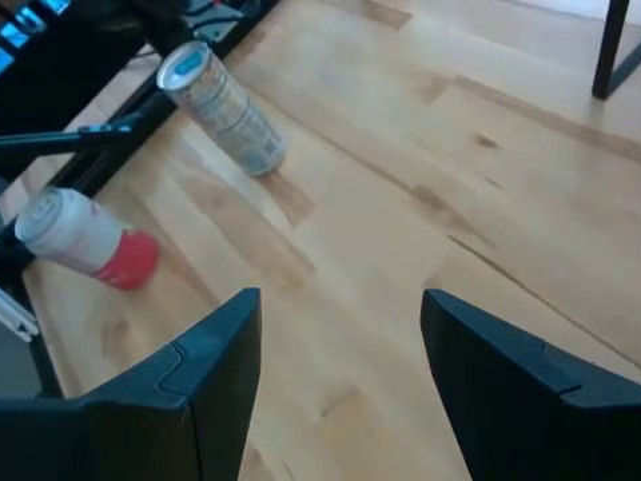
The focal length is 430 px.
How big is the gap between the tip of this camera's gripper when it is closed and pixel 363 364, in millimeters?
233

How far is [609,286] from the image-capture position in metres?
0.284

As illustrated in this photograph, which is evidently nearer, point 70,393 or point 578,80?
point 578,80

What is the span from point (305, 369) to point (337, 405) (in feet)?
0.127

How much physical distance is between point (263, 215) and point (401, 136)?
0.151 meters

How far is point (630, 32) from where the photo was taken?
35.1cm

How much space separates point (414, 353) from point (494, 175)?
0.505 ft

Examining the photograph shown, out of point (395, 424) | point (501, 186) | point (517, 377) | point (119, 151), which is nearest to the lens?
point (517, 377)

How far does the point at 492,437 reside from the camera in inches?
3.02

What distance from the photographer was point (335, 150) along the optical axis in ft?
1.402

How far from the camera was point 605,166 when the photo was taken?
31.6 cm

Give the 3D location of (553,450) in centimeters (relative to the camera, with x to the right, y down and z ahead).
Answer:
(3.3, 3.0, 6.1)

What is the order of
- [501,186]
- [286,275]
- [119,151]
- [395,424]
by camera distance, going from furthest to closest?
[119,151]
[286,275]
[501,186]
[395,424]

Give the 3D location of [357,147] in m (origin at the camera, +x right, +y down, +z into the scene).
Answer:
(0.035, -0.089, 0.418)

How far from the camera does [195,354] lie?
0.070 m

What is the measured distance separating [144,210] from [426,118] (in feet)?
1.093

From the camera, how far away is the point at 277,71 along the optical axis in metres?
0.517

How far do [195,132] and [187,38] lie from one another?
0.120 meters

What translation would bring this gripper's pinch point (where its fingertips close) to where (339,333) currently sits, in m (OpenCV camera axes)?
(0.007, 0.055, 0.237)

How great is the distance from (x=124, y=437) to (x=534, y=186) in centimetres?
34.8

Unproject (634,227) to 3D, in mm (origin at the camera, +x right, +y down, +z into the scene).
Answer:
(210, -8, 292)

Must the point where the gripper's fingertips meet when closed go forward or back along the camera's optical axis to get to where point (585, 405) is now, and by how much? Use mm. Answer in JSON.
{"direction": "back", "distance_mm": 52}

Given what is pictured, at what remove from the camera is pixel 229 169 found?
480 millimetres

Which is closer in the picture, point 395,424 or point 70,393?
point 395,424

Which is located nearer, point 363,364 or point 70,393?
point 363,364

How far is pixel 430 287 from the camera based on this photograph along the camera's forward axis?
0.332m

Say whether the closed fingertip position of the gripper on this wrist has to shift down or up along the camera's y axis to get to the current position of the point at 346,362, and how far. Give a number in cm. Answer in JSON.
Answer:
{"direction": "down", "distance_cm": 7.5}
